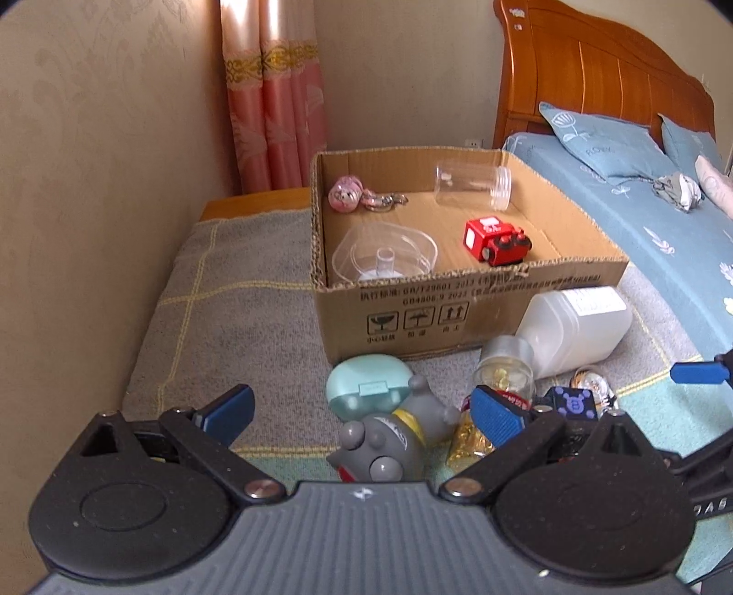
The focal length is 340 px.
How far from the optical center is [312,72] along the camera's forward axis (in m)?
0.820

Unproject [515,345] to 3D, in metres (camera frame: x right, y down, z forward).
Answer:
(0.100, 0.025, 0.209)

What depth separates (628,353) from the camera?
24.6 centimetres

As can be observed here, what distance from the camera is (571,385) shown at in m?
0.222

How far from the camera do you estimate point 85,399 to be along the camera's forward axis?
0.181m

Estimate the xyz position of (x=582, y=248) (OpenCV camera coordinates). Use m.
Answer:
(0.210, -0.056, 0.276)

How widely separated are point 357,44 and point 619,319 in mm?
1260

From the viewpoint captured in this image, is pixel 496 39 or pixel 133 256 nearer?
pixel 133 256

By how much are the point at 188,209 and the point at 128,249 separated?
17.2cm

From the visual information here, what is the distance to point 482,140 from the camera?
1.306 metres

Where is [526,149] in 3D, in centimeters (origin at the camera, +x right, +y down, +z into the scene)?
(57.0, -55.1, 100.4)

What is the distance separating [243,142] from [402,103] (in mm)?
853

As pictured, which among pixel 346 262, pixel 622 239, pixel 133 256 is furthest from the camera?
pixel 622 239

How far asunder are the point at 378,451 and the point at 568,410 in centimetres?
12.6

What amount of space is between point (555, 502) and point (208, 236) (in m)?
0.405

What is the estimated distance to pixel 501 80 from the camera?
3.378 feet

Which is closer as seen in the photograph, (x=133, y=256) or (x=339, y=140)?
(x=133, y=256)

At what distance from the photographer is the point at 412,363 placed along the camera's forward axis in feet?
0.824

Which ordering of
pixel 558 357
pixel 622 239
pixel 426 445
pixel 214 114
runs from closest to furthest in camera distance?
pixel 426 445, pixel 558 357, pixel 214 114, pixel 622 239

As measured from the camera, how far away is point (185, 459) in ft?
0.240

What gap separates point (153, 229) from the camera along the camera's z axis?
31.7 centimetres

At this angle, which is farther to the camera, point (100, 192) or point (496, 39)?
point (496, 39)

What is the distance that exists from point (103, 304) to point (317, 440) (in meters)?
0.204
